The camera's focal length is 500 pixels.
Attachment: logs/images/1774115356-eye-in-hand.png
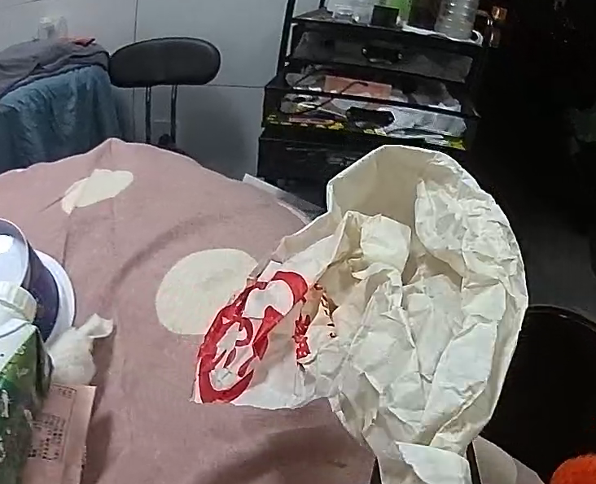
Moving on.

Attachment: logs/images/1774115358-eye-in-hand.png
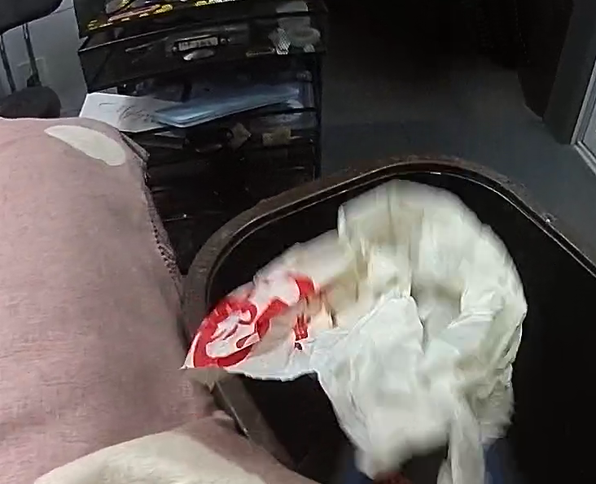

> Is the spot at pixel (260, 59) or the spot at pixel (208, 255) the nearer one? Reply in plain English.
The spot at pixel (208, 255), it seems.
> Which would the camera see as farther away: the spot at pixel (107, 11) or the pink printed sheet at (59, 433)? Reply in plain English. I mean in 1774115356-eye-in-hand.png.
My answer is the spot at pixel (107, 11).
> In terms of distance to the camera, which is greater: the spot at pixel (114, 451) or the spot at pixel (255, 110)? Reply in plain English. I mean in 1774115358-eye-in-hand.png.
Looks like the spot at pixel (255, 110).
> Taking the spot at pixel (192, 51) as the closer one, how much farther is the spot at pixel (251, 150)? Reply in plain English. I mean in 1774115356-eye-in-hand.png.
My estimate is 21.2 cm.
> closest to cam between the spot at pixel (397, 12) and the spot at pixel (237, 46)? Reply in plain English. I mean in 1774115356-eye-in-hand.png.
The spot at pixel (397, 12) is closer.
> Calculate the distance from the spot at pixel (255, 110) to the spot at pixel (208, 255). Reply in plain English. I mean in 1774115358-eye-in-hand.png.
That's roughly 50.6 cm.
